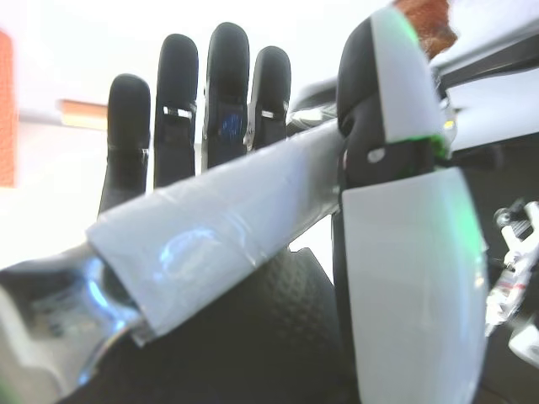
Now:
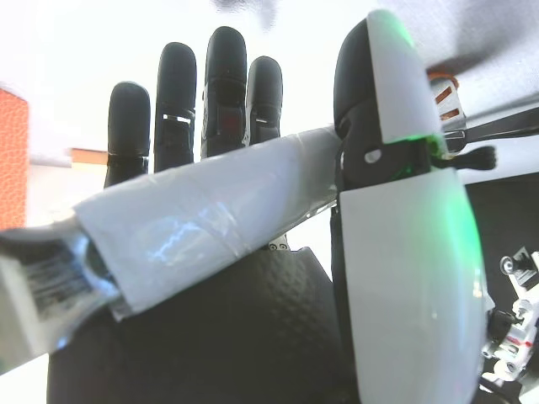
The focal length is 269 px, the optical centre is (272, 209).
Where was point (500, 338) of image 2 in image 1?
[496, 284]
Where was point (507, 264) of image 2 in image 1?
[504, 216]
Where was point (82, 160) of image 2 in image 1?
[74, 112]
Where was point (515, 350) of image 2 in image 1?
[508, 293]
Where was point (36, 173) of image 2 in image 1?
[29, 132]
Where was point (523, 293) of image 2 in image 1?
[518, 243]
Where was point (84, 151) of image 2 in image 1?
[76, 103]
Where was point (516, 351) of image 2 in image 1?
[508, 294]
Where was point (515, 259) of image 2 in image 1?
[513, 211]
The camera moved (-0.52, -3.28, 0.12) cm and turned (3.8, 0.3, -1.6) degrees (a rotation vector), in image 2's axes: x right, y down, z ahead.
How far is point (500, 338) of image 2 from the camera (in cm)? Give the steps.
Match in image 1: (496, 284)
Lens distortion: too large to triangulate
Depth by eye ≈ 27.8 cm
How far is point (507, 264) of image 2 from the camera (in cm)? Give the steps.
Match in image 1: (504, 216)
Lens distortion: too large to triangulate
Depth by eye ≈ 35.4 cm
